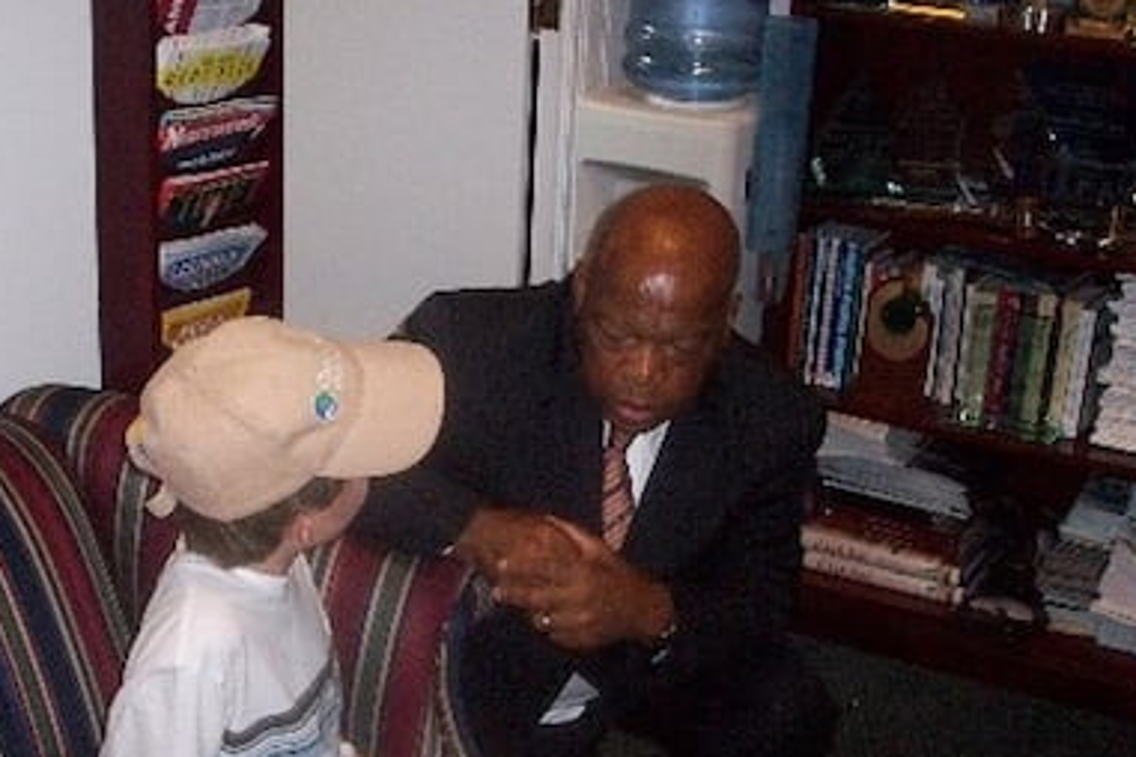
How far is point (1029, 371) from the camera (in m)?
3.426
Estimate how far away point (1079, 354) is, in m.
3.387
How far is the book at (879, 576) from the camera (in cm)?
362.3
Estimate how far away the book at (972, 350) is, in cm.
346.9
